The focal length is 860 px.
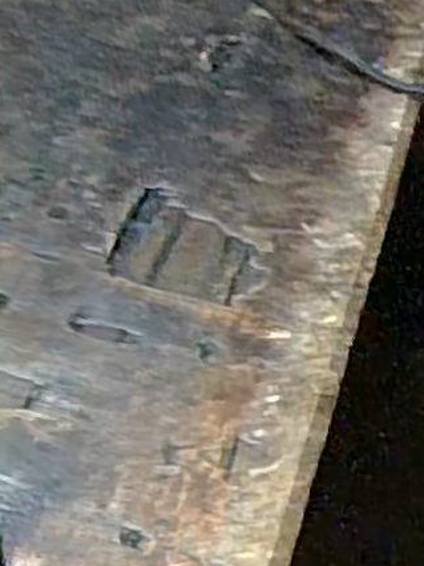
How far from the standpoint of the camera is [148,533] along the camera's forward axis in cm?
28.4

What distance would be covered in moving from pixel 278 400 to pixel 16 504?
10.3 centimetres

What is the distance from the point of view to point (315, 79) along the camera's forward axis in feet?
1.574

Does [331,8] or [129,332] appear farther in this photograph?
[331,8]

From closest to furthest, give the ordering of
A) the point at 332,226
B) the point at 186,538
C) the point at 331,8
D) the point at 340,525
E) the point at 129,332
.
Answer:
the point at 186,538
the point at 129,332
the point at 332,226
the point at 331,8
the point at 340,525

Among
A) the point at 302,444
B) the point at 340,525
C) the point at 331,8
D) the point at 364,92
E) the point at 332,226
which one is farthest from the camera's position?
the point at 340,525

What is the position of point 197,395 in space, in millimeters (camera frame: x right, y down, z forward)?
(-6, 43, 326)

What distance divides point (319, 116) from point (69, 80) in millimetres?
136

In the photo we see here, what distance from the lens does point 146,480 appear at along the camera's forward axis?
0.299 meters

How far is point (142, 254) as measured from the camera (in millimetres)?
379

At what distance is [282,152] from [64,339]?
0.517 feet

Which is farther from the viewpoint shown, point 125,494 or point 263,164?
point 263,164

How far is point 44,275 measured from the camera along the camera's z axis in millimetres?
367

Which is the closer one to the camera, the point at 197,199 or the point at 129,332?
the point at 129,332

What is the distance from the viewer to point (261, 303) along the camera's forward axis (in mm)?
361

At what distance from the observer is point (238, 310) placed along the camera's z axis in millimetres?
357

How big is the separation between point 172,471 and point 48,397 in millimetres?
56

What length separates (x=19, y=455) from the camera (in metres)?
0.303

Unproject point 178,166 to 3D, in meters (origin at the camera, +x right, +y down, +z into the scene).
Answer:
(-0.016, -0.056, 0.420)

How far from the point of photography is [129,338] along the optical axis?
1.132 feet

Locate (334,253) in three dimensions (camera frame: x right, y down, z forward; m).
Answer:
(0.054, -0.013, 0.386)

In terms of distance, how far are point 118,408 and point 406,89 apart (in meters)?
0.258

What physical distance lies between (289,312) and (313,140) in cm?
12.1
